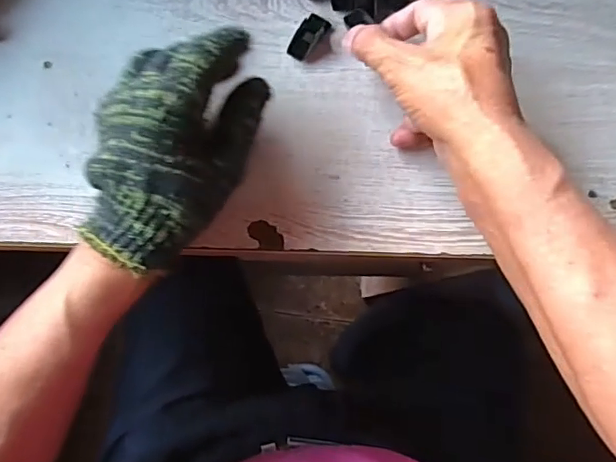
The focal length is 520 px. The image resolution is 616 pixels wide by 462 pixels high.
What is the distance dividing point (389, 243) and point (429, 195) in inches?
1.81

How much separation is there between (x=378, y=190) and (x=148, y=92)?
0.18 m

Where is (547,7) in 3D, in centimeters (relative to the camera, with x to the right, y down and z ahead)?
(18.0, -17.6, 44.4)

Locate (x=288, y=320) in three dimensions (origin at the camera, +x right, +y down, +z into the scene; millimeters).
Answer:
(-51, 187, 1119)

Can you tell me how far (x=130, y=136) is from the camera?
11.03 inches

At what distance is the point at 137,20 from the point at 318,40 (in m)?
0.14

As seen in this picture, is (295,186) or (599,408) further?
(295,186)

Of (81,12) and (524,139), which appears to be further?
(81,12)

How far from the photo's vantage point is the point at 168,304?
1.712 ft

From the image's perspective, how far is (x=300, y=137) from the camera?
0.39 metres

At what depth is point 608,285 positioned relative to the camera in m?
0.29

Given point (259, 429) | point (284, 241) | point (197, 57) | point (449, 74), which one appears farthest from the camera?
point (259, 429)

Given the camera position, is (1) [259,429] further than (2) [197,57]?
Yes

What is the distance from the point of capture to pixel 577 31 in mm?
442

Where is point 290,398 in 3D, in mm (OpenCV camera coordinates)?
(-19, 143, 454)

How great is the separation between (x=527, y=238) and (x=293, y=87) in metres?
0.19

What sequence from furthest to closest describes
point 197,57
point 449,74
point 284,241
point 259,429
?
point 259,429 → point 284,241 → point 449,74 → point 197,57

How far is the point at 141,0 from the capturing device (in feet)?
1.26

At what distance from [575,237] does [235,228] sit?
0.20 metres

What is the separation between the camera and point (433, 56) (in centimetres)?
33.3

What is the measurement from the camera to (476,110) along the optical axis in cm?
31.4

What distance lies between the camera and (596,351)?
29.1cm

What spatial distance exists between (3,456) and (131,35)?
1.002 ft
